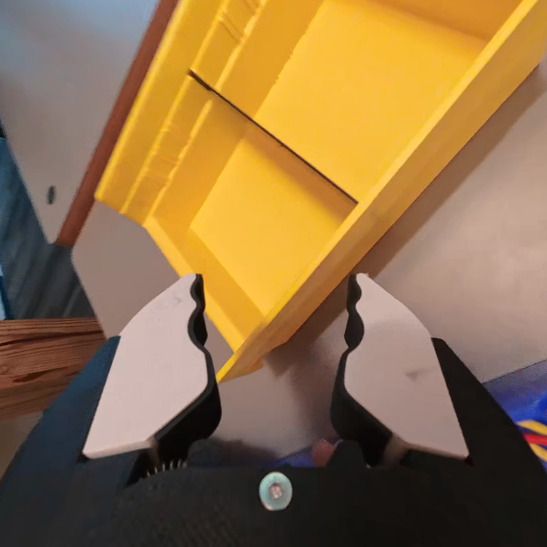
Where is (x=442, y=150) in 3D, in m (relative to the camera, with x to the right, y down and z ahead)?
(0.095, -0.068, 0.165)

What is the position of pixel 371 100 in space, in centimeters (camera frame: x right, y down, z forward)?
(8.0, -13.9, 24.2)

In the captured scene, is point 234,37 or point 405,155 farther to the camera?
point 234,37

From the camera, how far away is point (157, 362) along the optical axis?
7.8cm

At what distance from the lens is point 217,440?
0.303 meters

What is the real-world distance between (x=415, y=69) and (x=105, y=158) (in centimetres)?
43.3

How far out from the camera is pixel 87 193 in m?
0.474

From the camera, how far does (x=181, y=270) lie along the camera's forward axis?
27.6cm

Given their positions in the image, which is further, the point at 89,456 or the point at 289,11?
the point at 289,11

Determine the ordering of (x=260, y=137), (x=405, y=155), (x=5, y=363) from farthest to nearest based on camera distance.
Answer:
(x=5, y=363) → (x=260, y=137) → (x=405, y=155)

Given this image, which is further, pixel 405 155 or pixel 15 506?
pixel 405 155

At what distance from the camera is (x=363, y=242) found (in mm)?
191

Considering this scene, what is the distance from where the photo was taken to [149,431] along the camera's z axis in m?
0.061

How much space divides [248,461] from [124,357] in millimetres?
263

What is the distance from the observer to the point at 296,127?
0.278m

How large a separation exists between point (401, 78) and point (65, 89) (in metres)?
0.556

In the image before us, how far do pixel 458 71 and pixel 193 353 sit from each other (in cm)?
25.7

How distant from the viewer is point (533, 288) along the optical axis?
0.580 feet

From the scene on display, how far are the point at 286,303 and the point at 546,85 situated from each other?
21.2 centimetres

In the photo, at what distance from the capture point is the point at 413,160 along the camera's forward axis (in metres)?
0.139

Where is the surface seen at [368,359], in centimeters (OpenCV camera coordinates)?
(2.7, 2.5, 8.0)

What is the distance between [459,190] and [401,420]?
0.196m

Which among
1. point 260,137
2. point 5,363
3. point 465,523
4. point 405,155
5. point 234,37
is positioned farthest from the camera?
point 5,363
